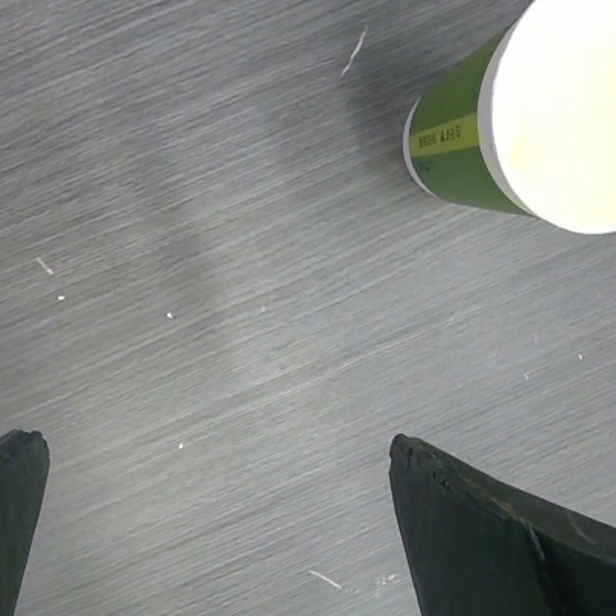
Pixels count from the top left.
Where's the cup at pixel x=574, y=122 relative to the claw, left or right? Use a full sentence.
The side of the gripper that the cup at pixel x=574, y=122 is on is the right.
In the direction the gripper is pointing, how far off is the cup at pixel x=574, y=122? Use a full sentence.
The gripper's remaining advance to be level with the cup at pixel x=574, y=122 is 11.2 cm.
